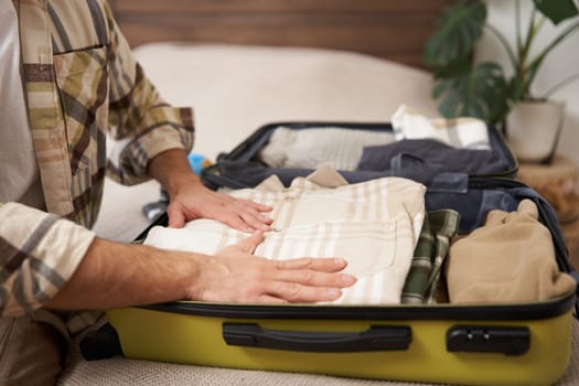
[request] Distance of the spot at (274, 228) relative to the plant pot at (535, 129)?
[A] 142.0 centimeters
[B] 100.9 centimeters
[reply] [B]
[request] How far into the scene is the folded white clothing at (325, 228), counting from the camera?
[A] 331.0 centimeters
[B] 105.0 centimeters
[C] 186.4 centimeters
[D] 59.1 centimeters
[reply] [B]
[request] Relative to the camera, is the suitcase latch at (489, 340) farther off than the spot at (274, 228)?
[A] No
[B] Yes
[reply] [A]
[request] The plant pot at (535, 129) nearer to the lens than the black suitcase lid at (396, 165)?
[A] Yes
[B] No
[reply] [B]
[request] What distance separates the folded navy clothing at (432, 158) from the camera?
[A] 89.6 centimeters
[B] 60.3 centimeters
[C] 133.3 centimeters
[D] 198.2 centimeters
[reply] [C]
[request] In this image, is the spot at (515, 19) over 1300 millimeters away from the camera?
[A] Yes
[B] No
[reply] [A]
